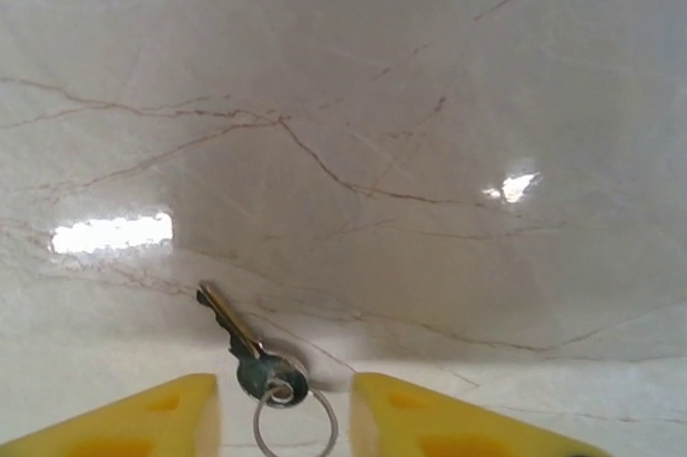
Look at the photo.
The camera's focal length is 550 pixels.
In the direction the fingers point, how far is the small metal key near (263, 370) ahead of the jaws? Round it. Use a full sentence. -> Projected onto the approach axis, the distance from the fingertips to the small metal key near (263, 370) comes to 0.01 m.
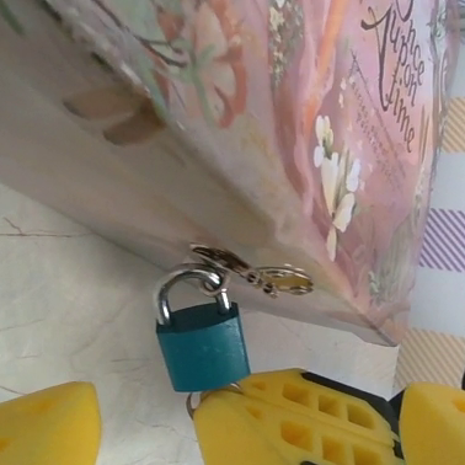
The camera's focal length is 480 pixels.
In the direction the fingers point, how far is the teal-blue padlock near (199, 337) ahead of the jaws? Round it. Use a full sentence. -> Projected onto the approach axis, the distance from the fingertips to the teal-blue padlock near (199, 337) comes to 0.04 m.
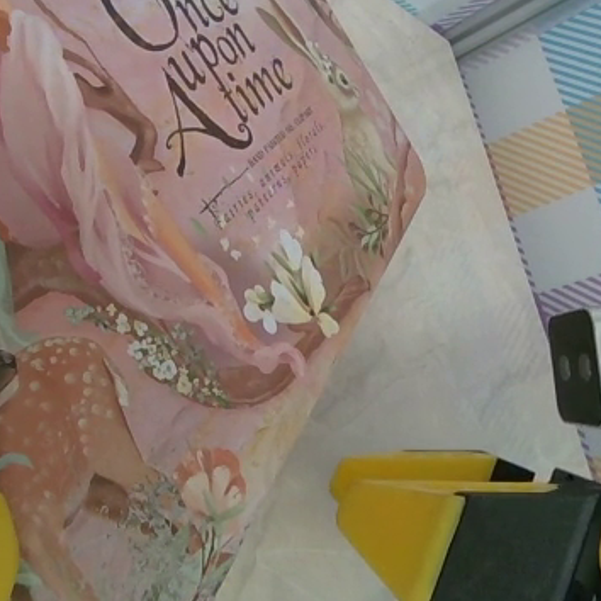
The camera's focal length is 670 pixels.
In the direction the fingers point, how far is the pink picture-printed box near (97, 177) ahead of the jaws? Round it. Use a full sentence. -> Projected onto the approach axis, the distance from the fingertips to the pink picture-printed box near (97, 177) comes to 0.07 m.
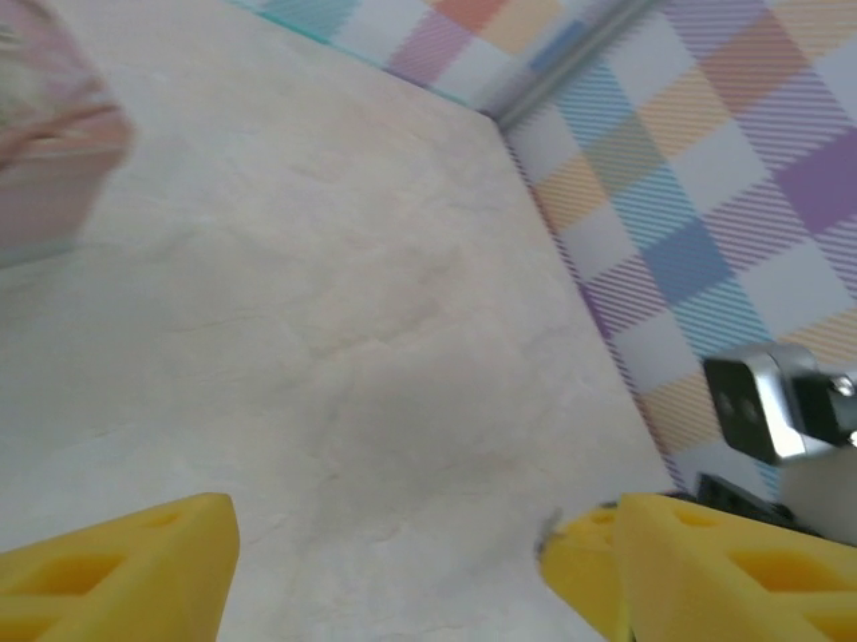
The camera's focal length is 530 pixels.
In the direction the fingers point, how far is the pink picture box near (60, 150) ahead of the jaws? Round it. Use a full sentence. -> Projected onto the approach axis, the distance from the fingertips to the pink picture box near (60, 150) comes to 0.14 m.
